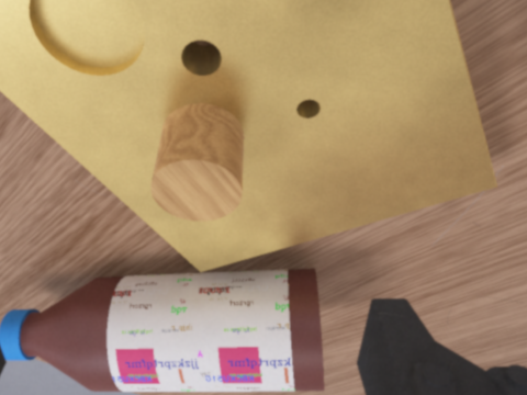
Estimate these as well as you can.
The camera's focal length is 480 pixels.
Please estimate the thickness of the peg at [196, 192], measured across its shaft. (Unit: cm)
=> 3
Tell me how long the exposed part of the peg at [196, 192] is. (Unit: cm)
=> 3
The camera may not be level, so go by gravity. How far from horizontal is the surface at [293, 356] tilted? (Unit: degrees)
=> 40
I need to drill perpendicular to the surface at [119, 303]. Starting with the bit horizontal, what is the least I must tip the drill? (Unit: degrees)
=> 1
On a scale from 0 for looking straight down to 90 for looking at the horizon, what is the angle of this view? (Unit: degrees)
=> 49
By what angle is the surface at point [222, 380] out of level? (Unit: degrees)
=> 13
